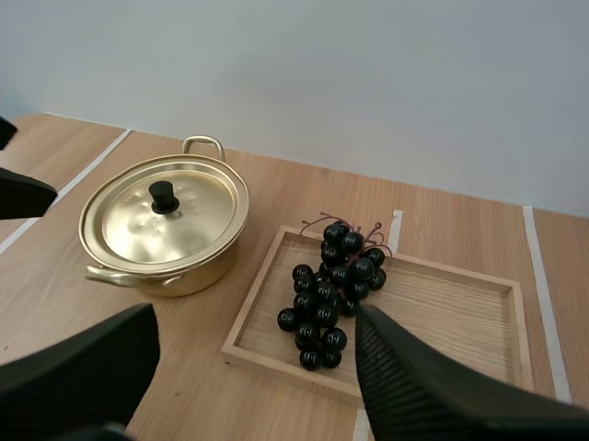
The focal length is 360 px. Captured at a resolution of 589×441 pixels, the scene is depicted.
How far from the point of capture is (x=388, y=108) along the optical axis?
42.8cm

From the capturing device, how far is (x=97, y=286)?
38.6 cm

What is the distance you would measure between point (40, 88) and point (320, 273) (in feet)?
1.87

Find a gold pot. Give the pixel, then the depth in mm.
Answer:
(147, 262), 318 mm

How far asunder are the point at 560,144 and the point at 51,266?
0.59m

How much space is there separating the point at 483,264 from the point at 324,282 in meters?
0.20

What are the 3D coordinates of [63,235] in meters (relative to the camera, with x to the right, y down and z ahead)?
(-0.288, 0.014, 0.435)

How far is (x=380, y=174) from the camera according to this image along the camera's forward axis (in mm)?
502

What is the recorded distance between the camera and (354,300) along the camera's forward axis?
13.34 inches

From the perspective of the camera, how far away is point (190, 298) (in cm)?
37.6

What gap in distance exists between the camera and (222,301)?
0.37 metres

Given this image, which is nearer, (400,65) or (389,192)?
(400,65)

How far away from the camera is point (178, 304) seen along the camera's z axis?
37.1cm

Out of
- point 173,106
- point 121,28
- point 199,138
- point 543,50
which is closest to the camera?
point 543,50

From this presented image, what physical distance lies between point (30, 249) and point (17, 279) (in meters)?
0.04

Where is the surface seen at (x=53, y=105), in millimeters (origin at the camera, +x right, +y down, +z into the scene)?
(-417, -205, 606)

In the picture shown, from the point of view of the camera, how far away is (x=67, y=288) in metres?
0.38

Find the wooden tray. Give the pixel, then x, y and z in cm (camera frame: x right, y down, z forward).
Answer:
(441, 317), at (14.3, 9.3, 35.2)

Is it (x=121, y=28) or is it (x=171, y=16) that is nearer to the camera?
(x=171, y=16)
